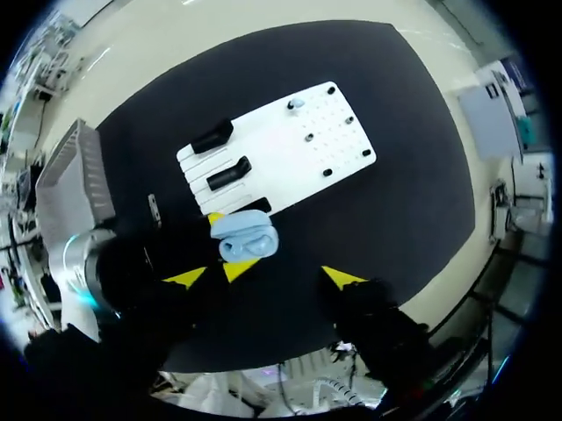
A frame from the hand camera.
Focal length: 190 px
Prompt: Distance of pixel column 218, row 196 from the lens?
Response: Maybe 27.2 cm.

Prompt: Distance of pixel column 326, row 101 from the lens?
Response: Maybe 26.5 cm.

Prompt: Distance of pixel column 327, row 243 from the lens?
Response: Maybe 28.4 cm.

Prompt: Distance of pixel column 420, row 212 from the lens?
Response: Maybe 28.6 cm.

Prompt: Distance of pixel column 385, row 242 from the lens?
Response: Maybe 28.7 cm.

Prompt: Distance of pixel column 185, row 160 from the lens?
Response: Maybe 26.8 cm.

